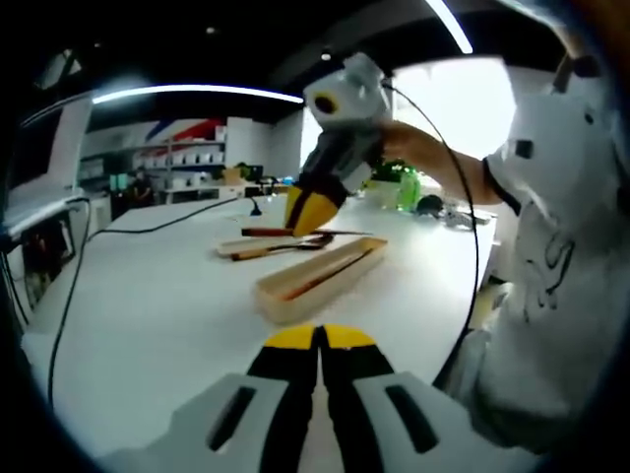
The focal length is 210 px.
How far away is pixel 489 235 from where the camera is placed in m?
0.55

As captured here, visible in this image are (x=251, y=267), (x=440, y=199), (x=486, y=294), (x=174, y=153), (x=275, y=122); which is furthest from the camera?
(x=275, y=122)

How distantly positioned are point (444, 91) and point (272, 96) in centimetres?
301.7

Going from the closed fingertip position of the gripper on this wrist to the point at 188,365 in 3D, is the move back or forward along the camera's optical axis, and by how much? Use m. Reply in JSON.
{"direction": "back", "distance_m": 0.026}

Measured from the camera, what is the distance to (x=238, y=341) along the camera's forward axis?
134 mm

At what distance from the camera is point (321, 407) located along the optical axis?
0.284 feet

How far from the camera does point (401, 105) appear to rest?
2325 millimetres

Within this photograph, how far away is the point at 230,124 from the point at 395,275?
5.43m

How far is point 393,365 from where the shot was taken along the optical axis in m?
0.12

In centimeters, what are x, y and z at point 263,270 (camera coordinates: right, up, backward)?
(-7.5, -4.7, -26.0)

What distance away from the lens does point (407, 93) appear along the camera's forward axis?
7.183ft

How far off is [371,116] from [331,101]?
0.04 metres

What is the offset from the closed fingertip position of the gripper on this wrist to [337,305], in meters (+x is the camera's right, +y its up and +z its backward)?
(0.019, -0.019, -0.069)

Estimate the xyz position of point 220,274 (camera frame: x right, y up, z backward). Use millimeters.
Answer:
(-127, -51, -237)

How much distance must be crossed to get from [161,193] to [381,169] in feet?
15.35

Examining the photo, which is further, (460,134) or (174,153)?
(174,153)

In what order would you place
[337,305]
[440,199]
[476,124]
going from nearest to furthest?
[337,305] → [440,199] → [476,124]

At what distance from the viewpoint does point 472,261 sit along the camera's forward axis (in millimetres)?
312

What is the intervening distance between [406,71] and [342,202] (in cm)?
314.9

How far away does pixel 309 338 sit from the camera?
0.09 meters

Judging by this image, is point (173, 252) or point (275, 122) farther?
point (275, 122)

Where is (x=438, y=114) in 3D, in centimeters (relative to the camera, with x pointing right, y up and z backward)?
(148.4, 150.6, -195.6)

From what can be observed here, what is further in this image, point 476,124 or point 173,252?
point 476,124

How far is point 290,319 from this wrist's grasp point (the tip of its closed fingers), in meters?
0.05

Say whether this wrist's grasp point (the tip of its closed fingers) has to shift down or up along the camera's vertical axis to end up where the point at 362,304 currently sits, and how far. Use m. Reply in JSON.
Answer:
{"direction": "down", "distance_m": 0.021}

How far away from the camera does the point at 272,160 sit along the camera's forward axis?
5115mm

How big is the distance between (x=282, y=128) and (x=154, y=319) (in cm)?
534.1
